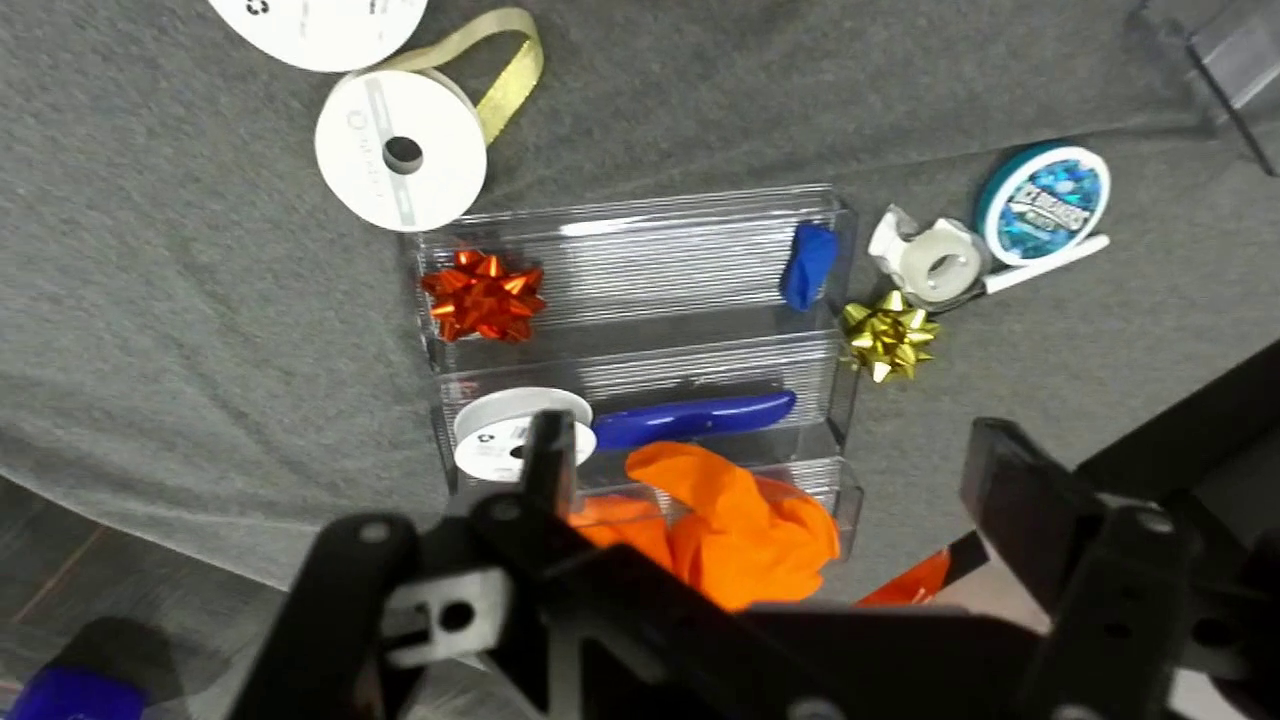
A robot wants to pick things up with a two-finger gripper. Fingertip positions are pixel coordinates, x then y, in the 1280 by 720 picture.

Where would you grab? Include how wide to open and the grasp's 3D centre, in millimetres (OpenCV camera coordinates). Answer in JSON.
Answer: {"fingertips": [[768, 268], [837, 269]], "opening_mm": 46, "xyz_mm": [102, -59, 459]}

